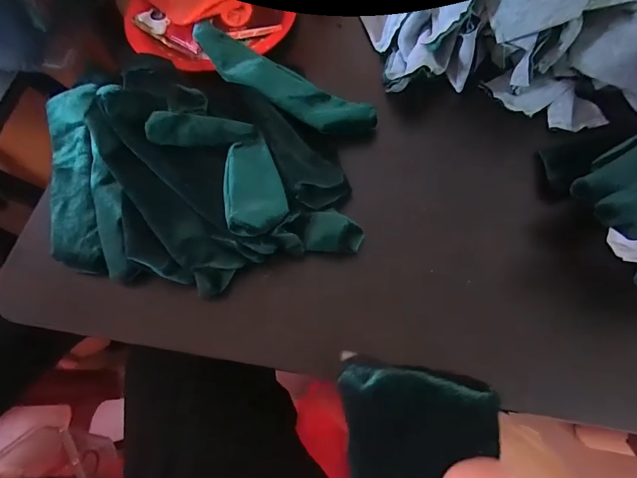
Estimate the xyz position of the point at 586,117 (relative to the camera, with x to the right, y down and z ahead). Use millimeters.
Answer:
(226, -102, 305)

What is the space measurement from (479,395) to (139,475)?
1.128 ft

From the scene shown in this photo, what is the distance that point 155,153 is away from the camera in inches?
10.35

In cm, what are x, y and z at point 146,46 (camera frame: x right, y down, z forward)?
(-16.6, -18.5, 34.8)

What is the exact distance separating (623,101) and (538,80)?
75mm

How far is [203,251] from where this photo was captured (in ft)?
0.774

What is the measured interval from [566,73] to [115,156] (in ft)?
1.215

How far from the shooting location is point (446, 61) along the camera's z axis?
0.316 m

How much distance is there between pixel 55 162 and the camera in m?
0.292

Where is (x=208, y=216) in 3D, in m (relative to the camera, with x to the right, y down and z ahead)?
(-0.075, -0.016, 0.248)

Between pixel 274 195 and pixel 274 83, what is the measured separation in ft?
0.355

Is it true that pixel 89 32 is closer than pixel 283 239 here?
No

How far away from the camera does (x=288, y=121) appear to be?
0.959 feet

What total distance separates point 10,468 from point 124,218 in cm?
58.7

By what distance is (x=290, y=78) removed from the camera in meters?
0.310

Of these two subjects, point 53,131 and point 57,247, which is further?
point 53,131

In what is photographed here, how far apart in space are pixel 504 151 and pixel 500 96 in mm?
52

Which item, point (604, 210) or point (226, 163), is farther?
point (226, 163)

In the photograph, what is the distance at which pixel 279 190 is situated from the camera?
268 mm

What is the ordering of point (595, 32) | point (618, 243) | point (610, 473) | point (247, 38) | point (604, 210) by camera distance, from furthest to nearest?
point (610, 473), point (247, 38), point (595, 32), point (618, 243), point (604, 210)

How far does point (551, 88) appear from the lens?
0.313 metres

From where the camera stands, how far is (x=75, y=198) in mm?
275

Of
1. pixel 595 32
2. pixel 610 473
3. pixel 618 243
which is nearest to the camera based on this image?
pixel 618 243
